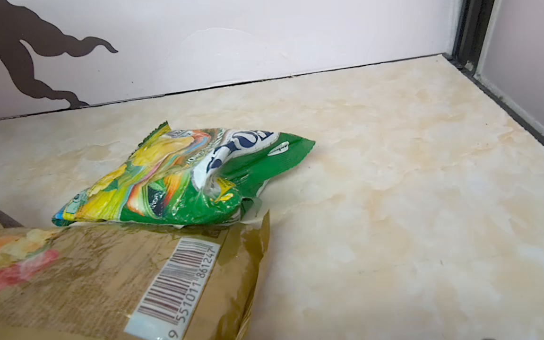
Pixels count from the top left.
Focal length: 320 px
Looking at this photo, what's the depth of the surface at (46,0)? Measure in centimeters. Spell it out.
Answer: Forty-three centimetres
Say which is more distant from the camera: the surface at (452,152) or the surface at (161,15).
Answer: The surface at (161,15)
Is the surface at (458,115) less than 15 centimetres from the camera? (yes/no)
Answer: No
